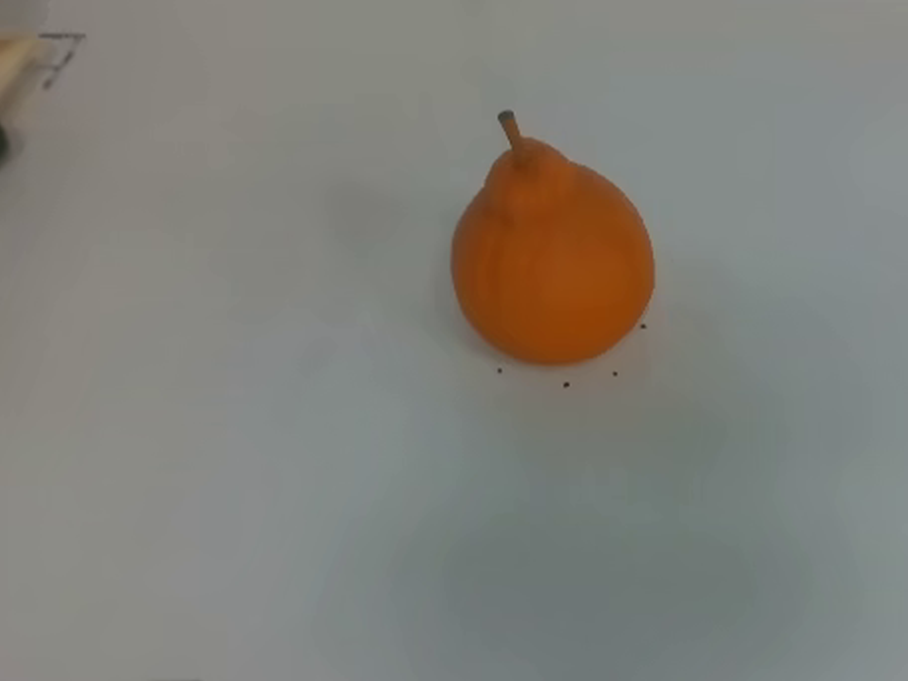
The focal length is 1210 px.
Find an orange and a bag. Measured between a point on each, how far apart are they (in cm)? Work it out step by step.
Orange: pixel (552, 255), depth ≈ 45.3 cm
Bag: pixel (2, 66), depth ≈ 59.6 cm
Offset in the image plane ≈ 29.7 cm
Depth offset = 59.6 - 45.3 = 14.3 cm
Straight-line distance = sqrt(offset in the image plane^2 + depth offset^2) = sqrt(29.7^2 + 14.3^2) = 33.0 cm
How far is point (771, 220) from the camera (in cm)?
56.8
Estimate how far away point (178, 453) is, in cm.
47.4
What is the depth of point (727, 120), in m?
0.616
